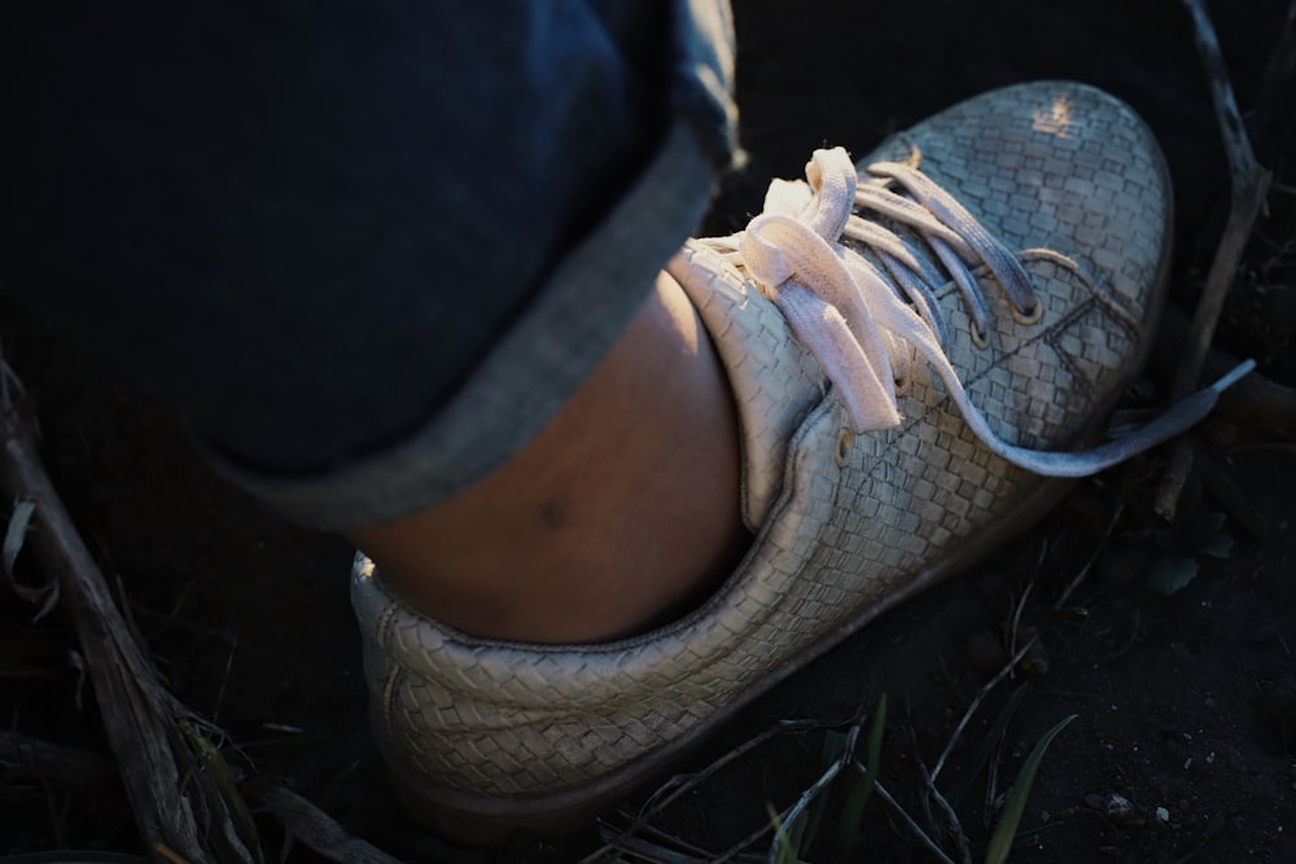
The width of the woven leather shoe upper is 10.5cm.
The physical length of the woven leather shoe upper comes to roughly 25.2cm.
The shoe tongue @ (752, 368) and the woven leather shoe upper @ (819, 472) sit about 3.1cm from each other.
